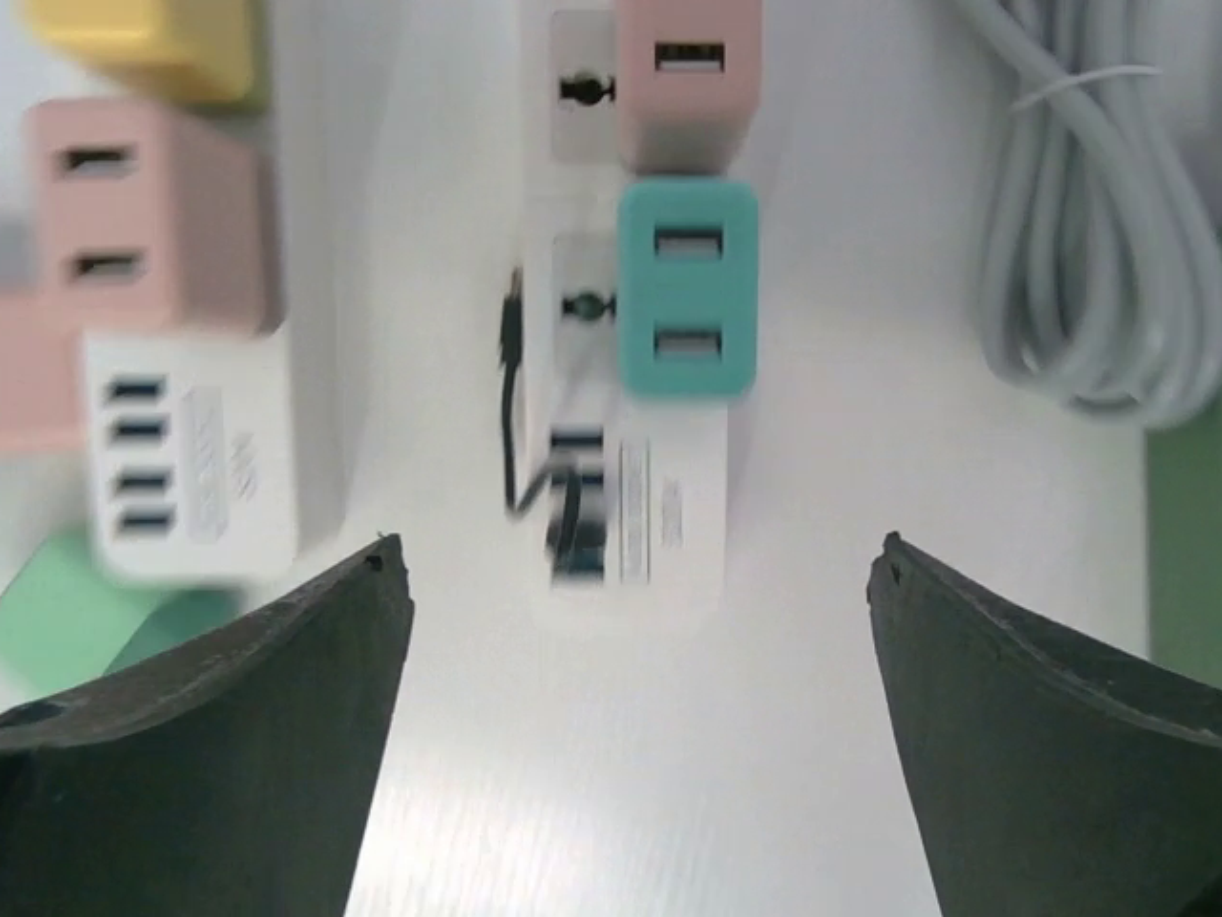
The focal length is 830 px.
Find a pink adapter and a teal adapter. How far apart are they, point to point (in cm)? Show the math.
Pink adapter: pixel (692, 39), depth ~ 14.6 cm
Teal adapter: pixel (692, 220), depth ~ 15.0 cm
Offset across the image ~ 3.1 cm
Depth offset = 15.0 - 14.6 = 0.4 cm
Straight-line distance = sqrt(offset across the image**2 + depth offset**2) = sqrt(3.1**2 + 0.4**2) = 3.1 cm
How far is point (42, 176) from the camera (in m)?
0.143
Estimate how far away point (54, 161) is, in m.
0.143
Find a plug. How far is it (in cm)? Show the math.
Location: (168, 46)
Edges: (63, 52), (252, 52)
Size in pixels = 252 - 63 = 189 px
Actual size ~ 3.7 cm
Distance from the camera = focal length * actual size / size in pixels = 830 * 3.7 / 189 = 16.2 cm
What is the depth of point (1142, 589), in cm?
24.1
